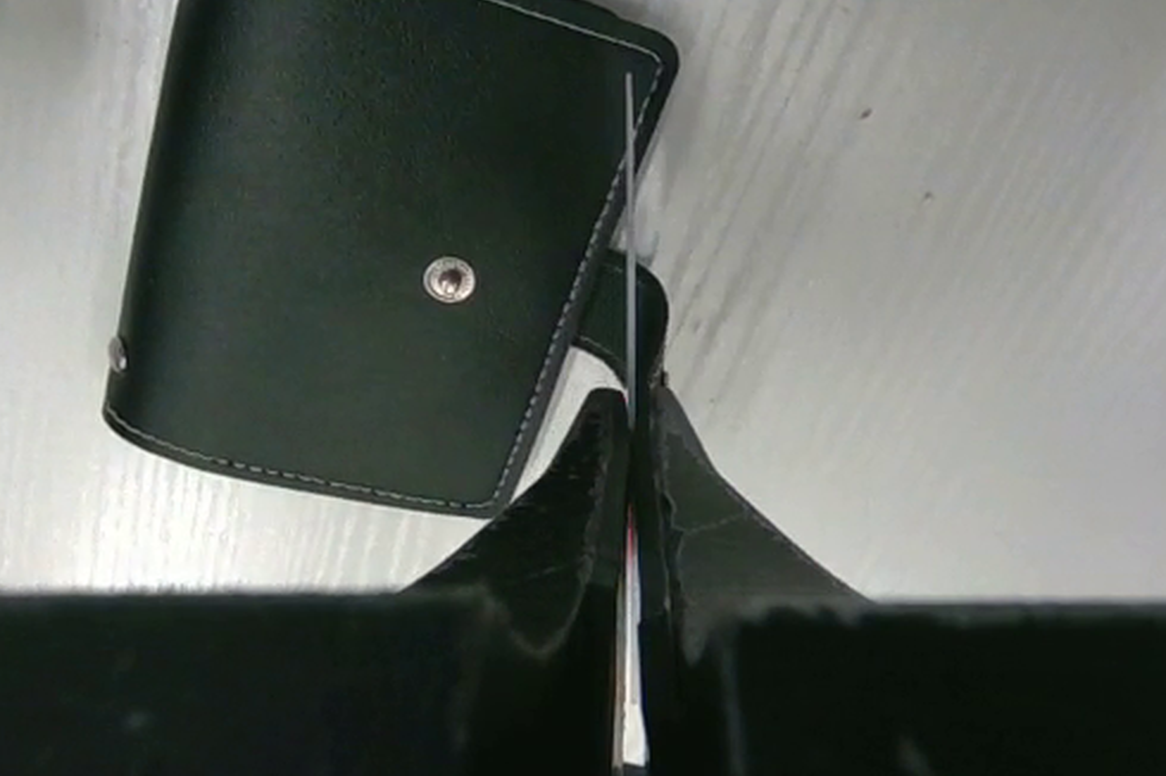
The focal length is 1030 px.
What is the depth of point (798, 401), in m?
0.212
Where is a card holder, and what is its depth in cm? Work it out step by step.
Pixel: (384, 179)
Edges: (153, 147), (588, 301)
Size in pixels = √((588 - 153)² + (301 - 147)²) = 461 px
Actual size ≈ 7.8 cm
Depth = focal length · actual size / size in pixels = 1030 · 7.8 / 461 = 17.4 cm
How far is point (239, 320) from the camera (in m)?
0.182
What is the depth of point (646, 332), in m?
0.201
